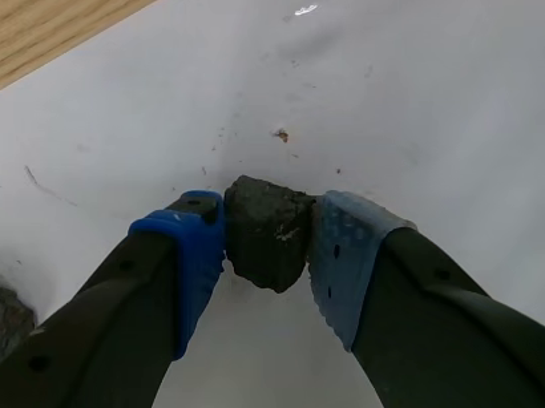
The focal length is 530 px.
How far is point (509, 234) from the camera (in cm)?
12.7
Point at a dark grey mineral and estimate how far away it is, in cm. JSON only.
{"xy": [269, 230], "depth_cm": 12.5}
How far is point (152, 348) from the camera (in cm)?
10.7
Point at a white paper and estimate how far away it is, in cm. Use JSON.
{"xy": [418, 79], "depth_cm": 11.4}
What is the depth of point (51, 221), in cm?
13.0
